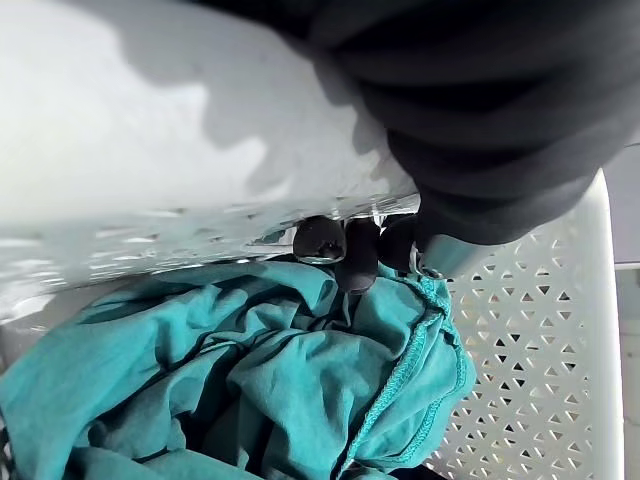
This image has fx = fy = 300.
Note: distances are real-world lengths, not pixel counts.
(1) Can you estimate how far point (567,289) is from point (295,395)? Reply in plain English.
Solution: 0.167 meters
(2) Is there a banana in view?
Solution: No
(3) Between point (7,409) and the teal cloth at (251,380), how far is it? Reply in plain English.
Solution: They're about 0.080 meters apart.
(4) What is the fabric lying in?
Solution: A white plastic basket with holes
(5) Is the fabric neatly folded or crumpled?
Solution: Crumpled
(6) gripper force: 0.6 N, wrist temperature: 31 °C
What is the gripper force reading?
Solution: The gripper force reading is 0.6 N.
